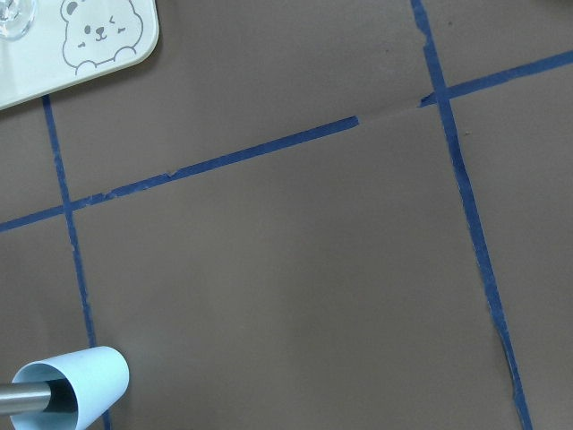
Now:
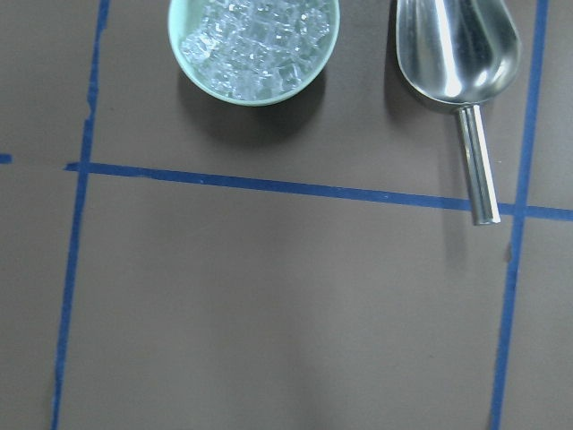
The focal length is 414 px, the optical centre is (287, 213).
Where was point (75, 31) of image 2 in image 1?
out of view
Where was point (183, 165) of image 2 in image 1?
[559, 45]
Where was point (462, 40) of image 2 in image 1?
out of view
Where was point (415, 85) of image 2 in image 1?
out of view
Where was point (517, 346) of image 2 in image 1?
out of view
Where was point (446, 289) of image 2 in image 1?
out of view
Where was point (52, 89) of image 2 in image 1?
[374, 33]
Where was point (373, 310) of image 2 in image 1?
out of view
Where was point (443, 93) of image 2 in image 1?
out of view
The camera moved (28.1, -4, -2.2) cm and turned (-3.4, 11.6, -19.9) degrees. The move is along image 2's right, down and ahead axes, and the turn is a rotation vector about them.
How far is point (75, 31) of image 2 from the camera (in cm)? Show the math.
Same point in image 1: out of view, so can't triangulate
Depth ≈ 39.3 cm
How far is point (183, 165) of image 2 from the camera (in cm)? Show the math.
Same point in image 1: (559, 45)
Lens distortion: small
Corrected for the turn = (559, 45) rotated by (3.4, -11.6, 19.9) degrees = (496, 117)
Disparity in x = 496 − 183 = 313 px
Pixels from centre = 496 − 287 = 209 px
Depth = (focal length × move right − pixels from centre × move ahead) ÷ disparity = (414 × 28.1 − 209 × (-2.2)) ÷ 313 = (11633.4 − (-459.8)) ÷ 313 = 12093.2 ÷ 313 = 38.6 cm
